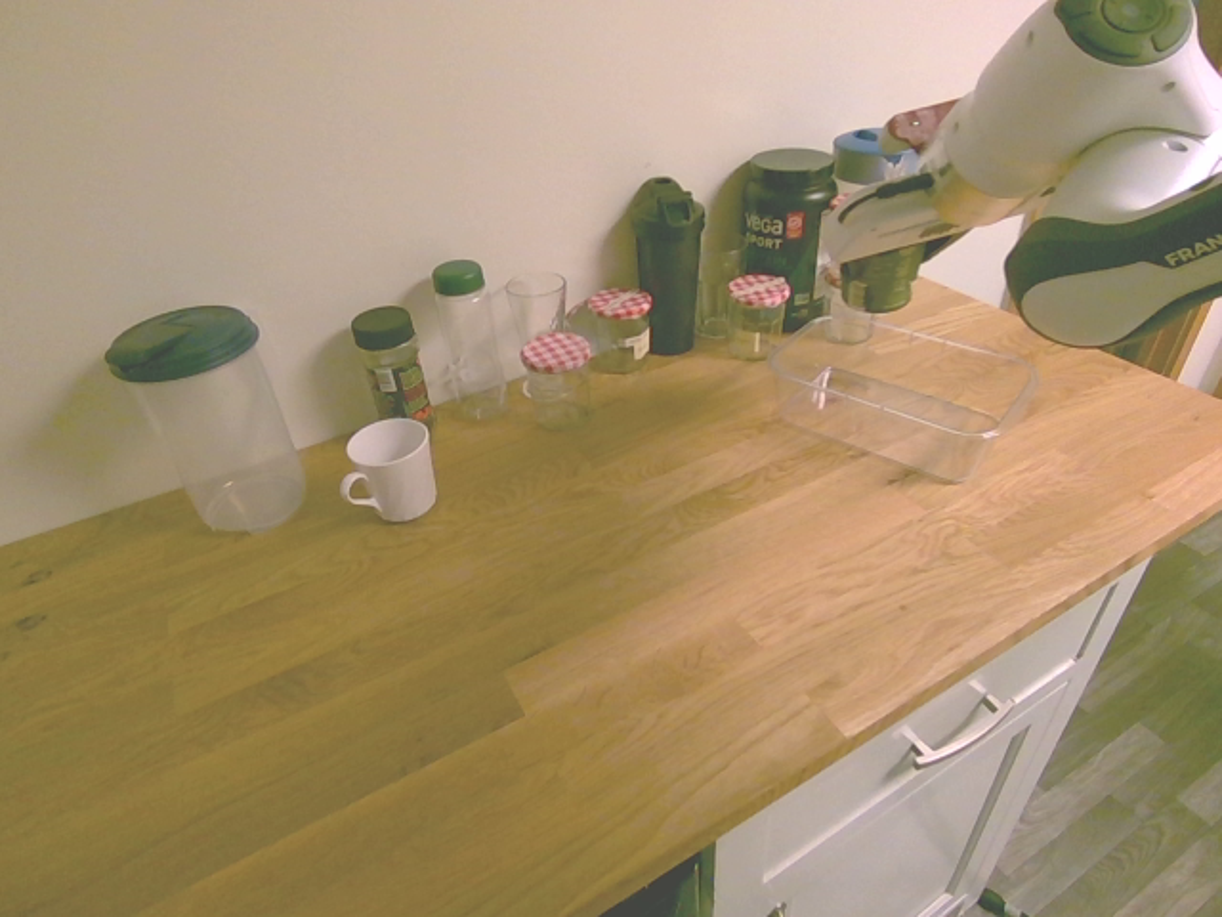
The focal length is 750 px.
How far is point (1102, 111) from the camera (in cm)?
44.6
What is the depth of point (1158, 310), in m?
0.433
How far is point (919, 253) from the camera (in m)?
0.747
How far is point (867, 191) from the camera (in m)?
0.589
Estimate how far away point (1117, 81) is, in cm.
42.5
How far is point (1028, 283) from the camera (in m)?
0.471
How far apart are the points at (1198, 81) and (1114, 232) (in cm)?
10.5
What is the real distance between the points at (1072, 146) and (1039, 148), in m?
0.018
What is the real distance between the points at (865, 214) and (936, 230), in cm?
9.4
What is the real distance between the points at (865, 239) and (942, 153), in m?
0.084
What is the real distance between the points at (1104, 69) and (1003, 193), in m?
0.117
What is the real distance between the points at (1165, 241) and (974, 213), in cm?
18.1
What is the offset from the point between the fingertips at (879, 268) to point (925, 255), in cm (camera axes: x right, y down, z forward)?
3.6, -0.7, -2.5
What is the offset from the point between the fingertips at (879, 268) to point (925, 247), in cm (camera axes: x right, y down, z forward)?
3.5, -1.3, -2.9
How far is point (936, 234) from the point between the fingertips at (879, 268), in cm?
11.3
